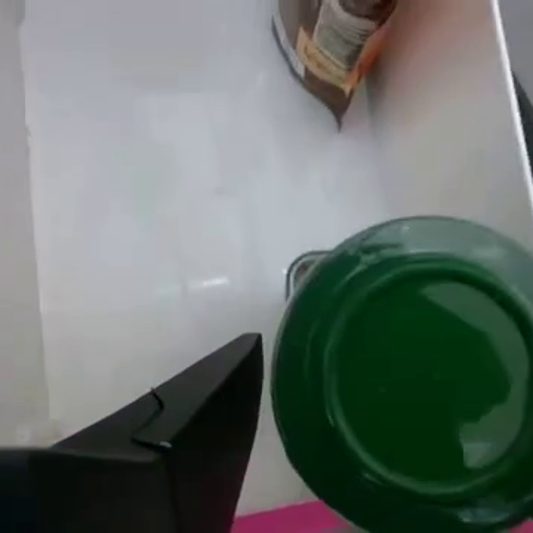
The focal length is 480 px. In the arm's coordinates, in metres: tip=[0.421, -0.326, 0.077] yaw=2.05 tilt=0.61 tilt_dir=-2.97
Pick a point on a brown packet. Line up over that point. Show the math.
Brown packet: at (329, 43)
Spot straight below the gripper: (369, 350)
Gap right in the image ≈ -0.007 m
Gap up in the image ≈ 0.089 m
Image right, in the arm's axes = (cos(yaw), sin(yaw)) = (cos(2.05), sin(2.05)) = (-0.461, 0.887)
Image up, in the arm's axes = (-sin(yaw), cos(yaw)) = (-0.887, -0.461)
Move = gap right · image right + gap up · image up = -0.007 · (-0.461, 0.887) + 0.089 · (-0.887, -0.461) = (-0.076, -0.047) m
New position = tip + move = (0.421, -0.326) + (-0.076, -0.047) = (0.345, -0.373) m
Length of the move = √((-0.076)² + (-0.047)²) = 0.089 m
Lined up before the move (within 0.02 m)? 0.089 ≥ 0.02, so no
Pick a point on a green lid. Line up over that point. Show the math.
Green lid: at (431, 387)
Spot straight below the gripper: (369, 350)
Gap right in the image ≈ -0.006 m (measured parallel to the ground, though from here the point appears right of the landing spot)
Gap up in the image ≈ -0.007 m
Image right, in the arm's axes = (cos(yaw), sin(yaw)) = (cos(2.05), sin(2.05)) = (-0.461, 0.887)
Image up, in the arm's axes = (-sin(yaw), cos(yaw)) = (-0.887, -0.461)
Move = gap right · image right + gap up · image up = -0.006 · (-0.461, 0.887) + (-0.007) · (-0.887, -0.461) = (0.009, -0.002) m
New position = tip + move = (0.421, -0.326) + (0.009, -0.002) = (0.430, -0.328) m
Length of the move = √(0.009² + (-0.002)²) = 0.009 m
Lined up before the move (within 0.02 m)? 0.009 < 0.02, so yes
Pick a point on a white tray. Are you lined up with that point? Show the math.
White tray: at (114, 222)
Spot straight below the gripper: (369, 350)
Gap right in the image ≈ -0.071 m
Gap up in the image ≈ 0.045 m
Image right, in the arm's axes = (cos(yaw), sin(yaw)) = (cos(2.05), sin(2.05)) = (-0.461, 0.887)
Image up, in the arm's axes = (-sin(yaw), cos(yaw)) = (-0.887, -0.461)
Move = gap right · image right + gap up · image up = -0.071 · (-0.461, 0.887) + 0.045 · (-0.887, -0.461) = (-0.007, -0.084) m
New position = tip + move = (0.421, -0.326) + (-0.007, -0.084) = (0.414, -0.410) m
Length of the move = √((-0.007)² + (-0.084)²) = 0.084 m
Lined up (within 0.02 m)? 0.084 ≥ 0.02, so no
